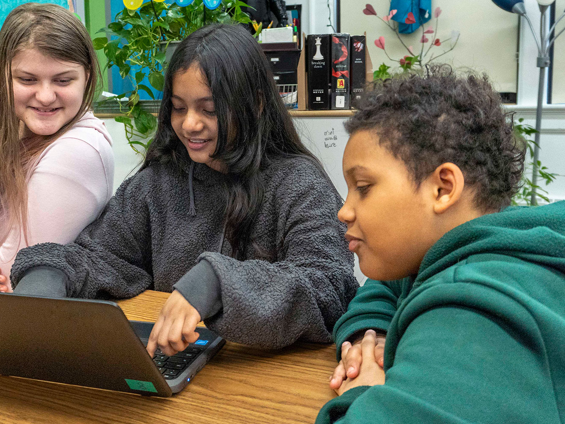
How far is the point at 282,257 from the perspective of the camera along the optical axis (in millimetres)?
1046

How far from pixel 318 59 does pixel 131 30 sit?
72 cm

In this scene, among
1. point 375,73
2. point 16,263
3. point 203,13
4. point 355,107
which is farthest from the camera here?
point 375,73

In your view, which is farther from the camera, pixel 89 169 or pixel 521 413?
pixel 89 169

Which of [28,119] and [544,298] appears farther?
[28,119]

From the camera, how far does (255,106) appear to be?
3.61 feet

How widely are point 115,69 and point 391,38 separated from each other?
1638 mm

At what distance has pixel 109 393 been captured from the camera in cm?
68

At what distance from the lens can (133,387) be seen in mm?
667

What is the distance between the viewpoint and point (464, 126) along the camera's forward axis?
2.08 ft

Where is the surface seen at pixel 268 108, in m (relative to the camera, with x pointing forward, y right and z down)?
(1.13, -0.03, -0.20)

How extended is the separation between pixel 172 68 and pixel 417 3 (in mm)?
2696

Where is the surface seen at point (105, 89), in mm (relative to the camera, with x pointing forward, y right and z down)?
(2748, -845, -582)

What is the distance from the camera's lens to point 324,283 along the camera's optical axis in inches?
34.7

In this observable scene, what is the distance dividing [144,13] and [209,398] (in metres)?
1.72

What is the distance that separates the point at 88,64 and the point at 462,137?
90 cm

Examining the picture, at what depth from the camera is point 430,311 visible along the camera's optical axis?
0.50m

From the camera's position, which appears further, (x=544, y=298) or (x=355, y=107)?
(x=355, y=107)

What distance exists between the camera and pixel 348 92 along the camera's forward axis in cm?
234

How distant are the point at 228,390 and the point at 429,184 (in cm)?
33

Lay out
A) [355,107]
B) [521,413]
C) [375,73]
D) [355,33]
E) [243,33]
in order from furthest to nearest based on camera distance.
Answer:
[355,33] > [375,73] > [243,33] > [355,107] > [521,413]

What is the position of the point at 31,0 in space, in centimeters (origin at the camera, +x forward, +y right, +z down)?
(268, -118, -99)

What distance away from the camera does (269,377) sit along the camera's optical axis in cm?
73
